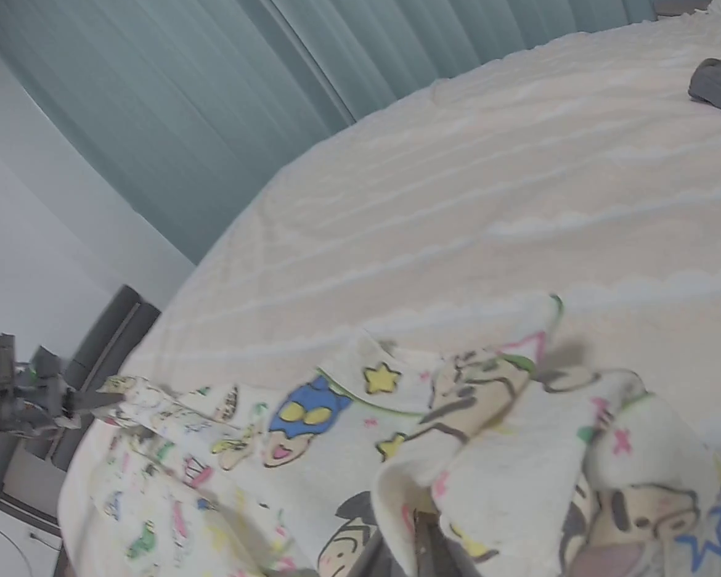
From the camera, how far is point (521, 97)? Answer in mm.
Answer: 426mm
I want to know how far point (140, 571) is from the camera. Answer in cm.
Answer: 16.9cm
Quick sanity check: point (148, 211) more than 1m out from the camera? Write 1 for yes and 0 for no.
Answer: 1
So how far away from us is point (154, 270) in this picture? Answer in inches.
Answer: 84.2in
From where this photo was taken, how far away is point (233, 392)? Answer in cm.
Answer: 25.8cm
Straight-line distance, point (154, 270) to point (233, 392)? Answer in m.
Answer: 2.340m
